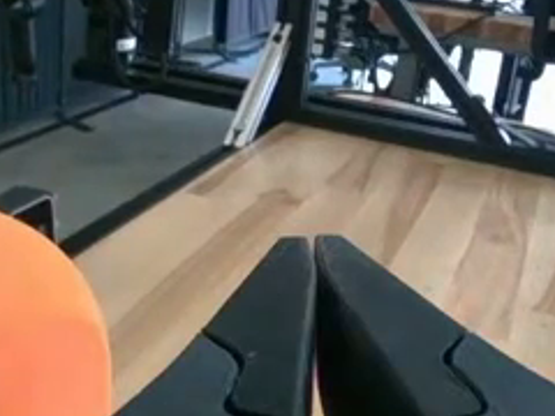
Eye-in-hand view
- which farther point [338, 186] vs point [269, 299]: point [338, 186]
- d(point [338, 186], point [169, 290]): 23.9 centimetres
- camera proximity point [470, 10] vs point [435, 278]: point [435, 278]
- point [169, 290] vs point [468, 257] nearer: point [169, 290]
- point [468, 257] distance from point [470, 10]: 133.6 centimetres
